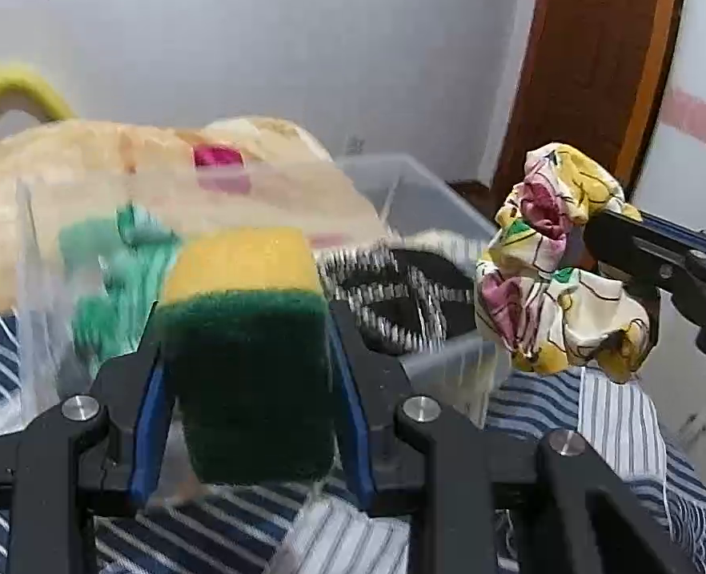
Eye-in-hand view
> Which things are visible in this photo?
A sponge, a floral scrunchie, a clear plastic bin with items inside, striped fabric, a door and robotic grippers are visible.
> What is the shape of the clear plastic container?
Rectangular, with an open top
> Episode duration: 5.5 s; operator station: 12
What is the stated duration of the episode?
5.5 seconds
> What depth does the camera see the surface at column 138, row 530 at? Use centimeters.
approx. 17.7 centimeters
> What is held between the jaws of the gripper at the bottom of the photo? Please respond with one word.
Sponge
